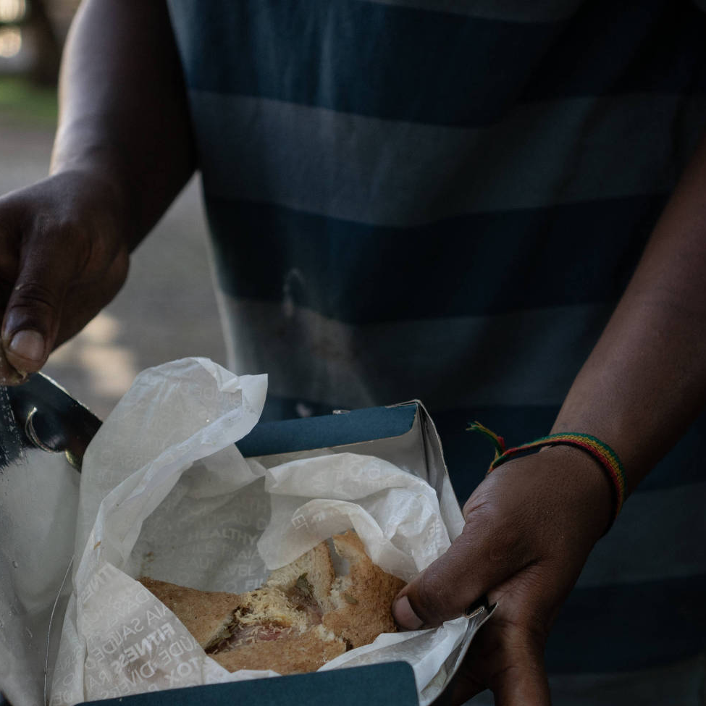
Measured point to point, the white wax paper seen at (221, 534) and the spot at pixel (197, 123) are 21 centimeters apart.
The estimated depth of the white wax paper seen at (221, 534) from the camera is 77 centimeters.
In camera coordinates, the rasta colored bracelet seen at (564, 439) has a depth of 69 centimeters.
